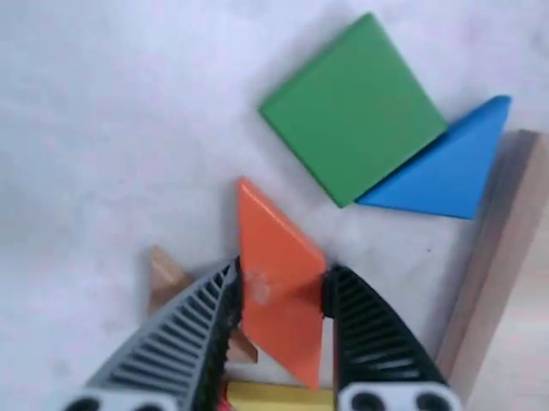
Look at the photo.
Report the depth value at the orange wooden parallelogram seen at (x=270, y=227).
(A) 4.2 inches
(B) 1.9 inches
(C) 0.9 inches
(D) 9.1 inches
(A) 4.2 inches
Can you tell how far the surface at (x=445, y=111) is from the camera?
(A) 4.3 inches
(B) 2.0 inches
(A) 4.3 inches
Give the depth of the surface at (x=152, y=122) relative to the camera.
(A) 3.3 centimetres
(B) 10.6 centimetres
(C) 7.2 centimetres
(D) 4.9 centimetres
(B) 10.6 centimetres
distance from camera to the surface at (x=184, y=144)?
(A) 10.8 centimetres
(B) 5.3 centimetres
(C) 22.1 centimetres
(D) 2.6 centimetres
(A) 10.8 centimetres
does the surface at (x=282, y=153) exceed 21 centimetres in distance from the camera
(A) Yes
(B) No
(B) No
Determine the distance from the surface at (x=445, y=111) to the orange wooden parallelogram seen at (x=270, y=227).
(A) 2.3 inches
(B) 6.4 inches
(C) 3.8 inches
(A) 2.3 inches
